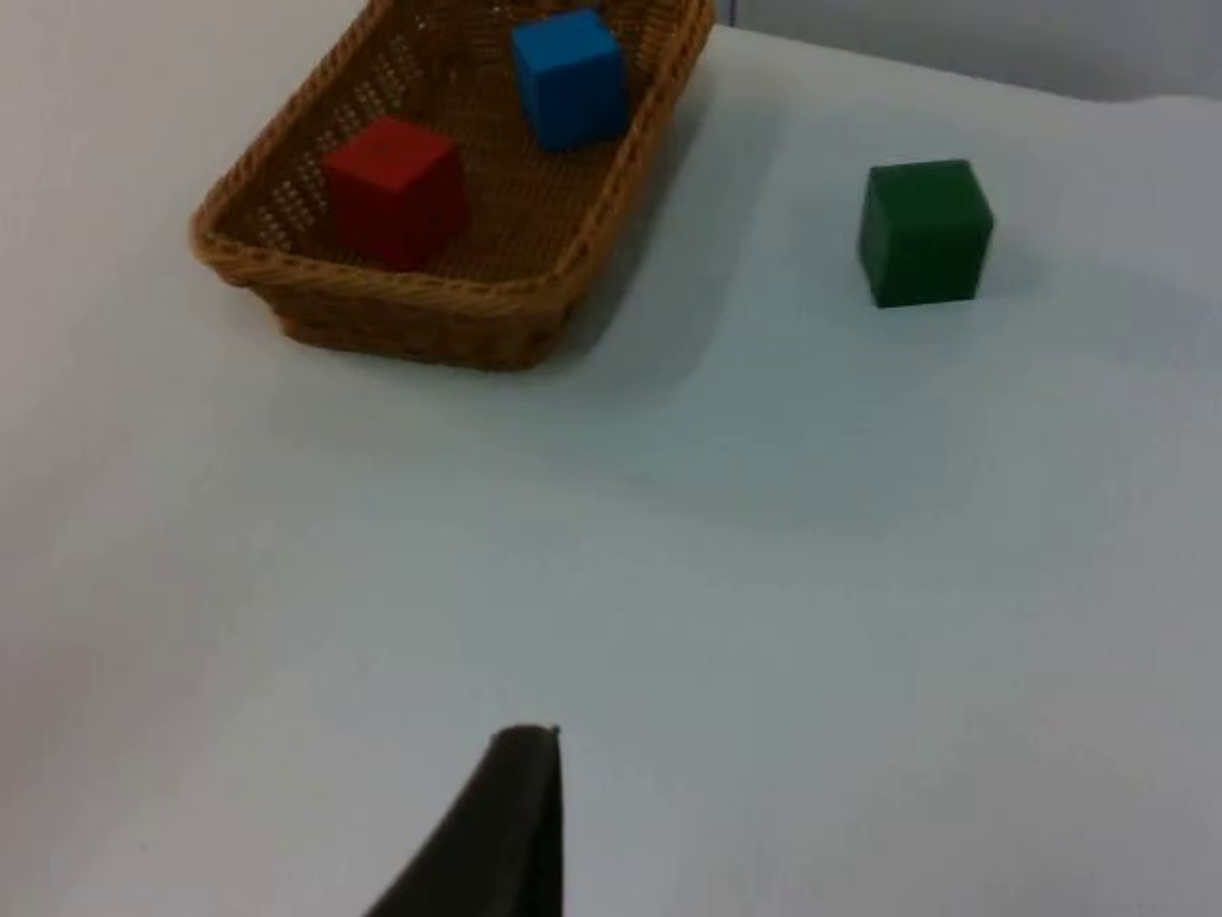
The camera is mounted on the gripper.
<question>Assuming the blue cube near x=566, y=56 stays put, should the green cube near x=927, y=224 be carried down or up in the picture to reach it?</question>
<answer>up</answer>
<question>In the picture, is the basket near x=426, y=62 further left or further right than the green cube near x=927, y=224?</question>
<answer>left</answer>
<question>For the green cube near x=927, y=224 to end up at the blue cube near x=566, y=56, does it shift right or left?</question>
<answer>left</answer>
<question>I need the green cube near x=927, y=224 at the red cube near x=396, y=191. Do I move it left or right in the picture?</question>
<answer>left</answer>
